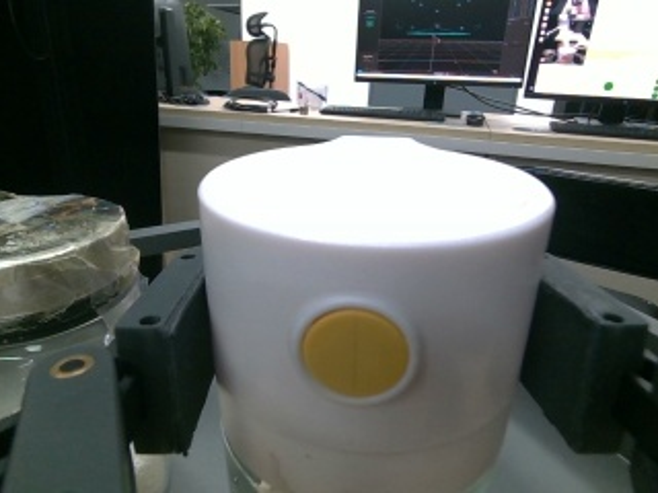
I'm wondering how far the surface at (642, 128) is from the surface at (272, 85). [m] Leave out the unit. 2.050
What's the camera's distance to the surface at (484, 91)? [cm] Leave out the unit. 174.8
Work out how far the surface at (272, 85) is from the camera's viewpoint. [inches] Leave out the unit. 111.4
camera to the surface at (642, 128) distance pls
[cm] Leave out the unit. 144.0
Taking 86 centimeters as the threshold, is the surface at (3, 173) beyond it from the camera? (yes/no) Yes.
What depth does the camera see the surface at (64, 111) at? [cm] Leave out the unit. 132.3
